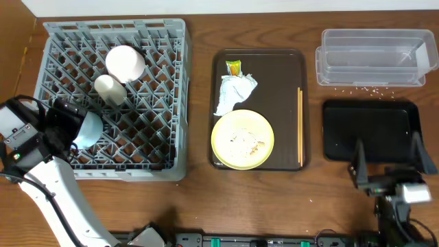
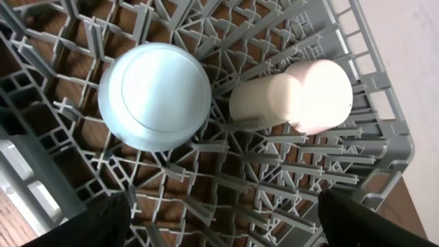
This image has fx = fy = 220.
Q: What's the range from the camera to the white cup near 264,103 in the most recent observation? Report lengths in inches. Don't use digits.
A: ten inches
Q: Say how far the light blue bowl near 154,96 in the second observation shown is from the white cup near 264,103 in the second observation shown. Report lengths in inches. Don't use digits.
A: five inches
